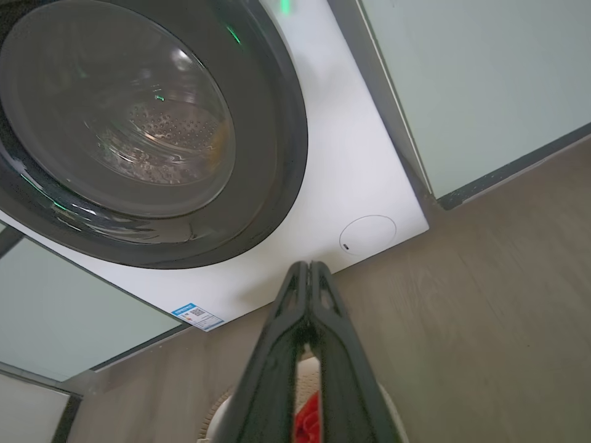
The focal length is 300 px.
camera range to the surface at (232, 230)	0.502 m
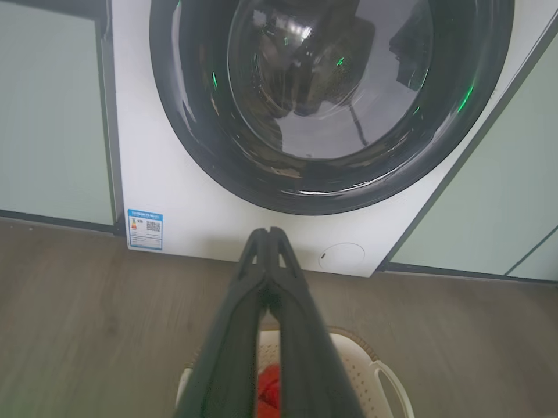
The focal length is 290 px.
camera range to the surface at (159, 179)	0.516 m
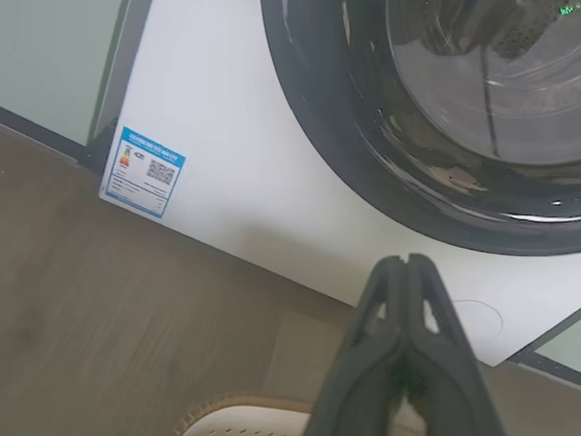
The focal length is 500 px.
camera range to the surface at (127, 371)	0.557 m
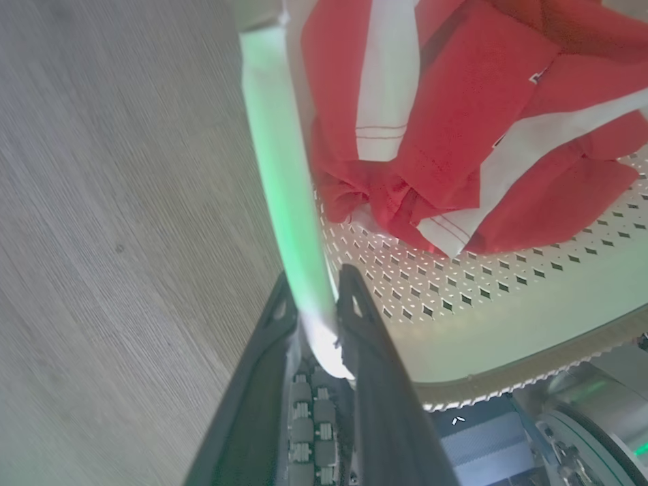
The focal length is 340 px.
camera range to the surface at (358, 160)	0.175 m
